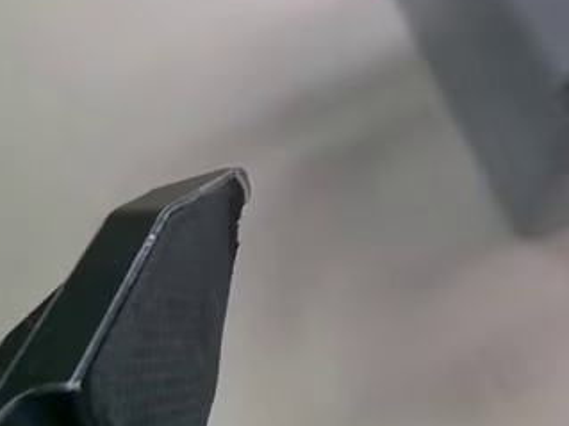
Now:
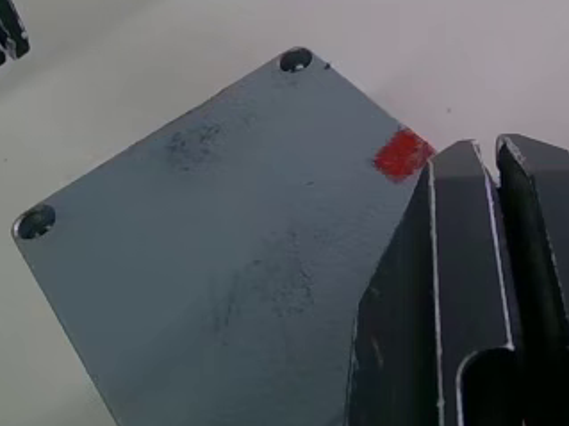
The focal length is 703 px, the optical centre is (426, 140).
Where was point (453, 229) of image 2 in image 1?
on the gripper
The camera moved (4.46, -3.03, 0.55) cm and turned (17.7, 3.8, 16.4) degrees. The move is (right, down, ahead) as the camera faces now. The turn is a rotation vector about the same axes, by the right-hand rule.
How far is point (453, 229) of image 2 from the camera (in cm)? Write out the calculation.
In image 1: it moves with the camera, so can't triangulate
Depth ≈ 7.7 cm
